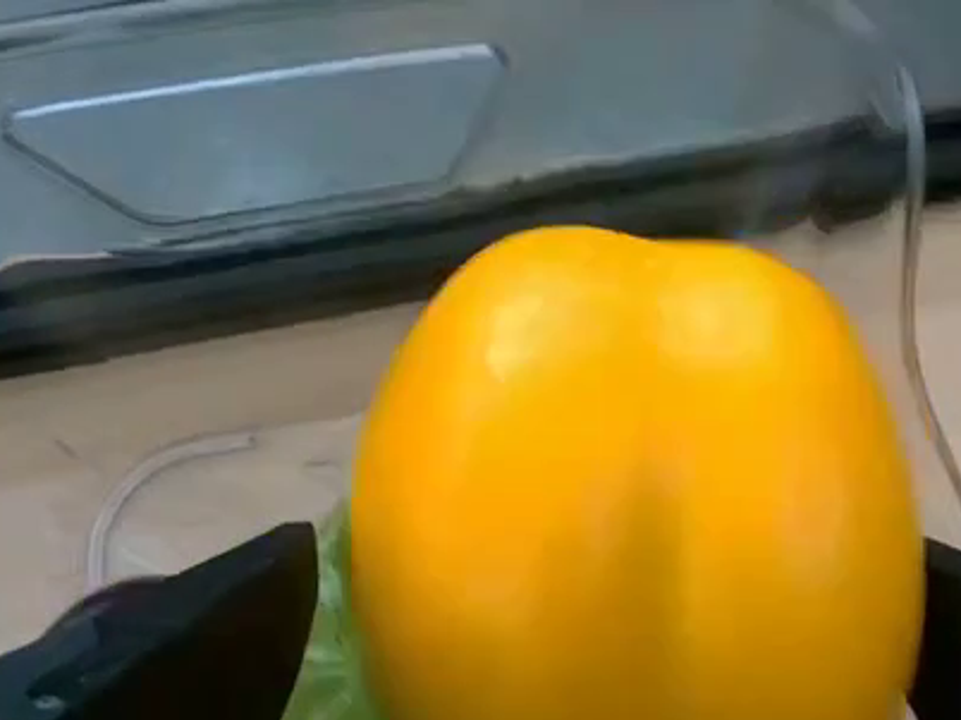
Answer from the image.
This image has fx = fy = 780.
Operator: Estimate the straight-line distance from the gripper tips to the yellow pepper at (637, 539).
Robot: approximately 2.9 cm
